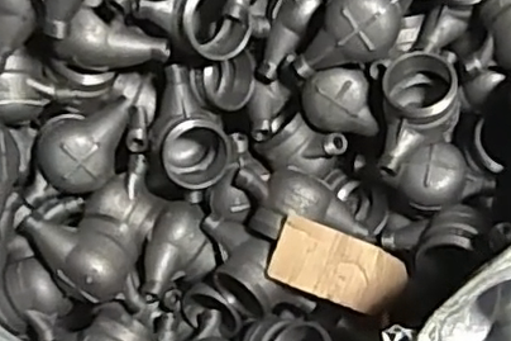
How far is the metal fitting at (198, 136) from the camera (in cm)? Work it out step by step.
Endpoints: (165, 68), (221, 180)
Real span ≈ 14.6 cm
Apparent span = √((221 - 165)² + (180 - 68)²) = 125 px
Focal length ≈ 740 px
Distance = focal length · real span / apparent span = 740 · 14.6 / 125 = 86.4 cm
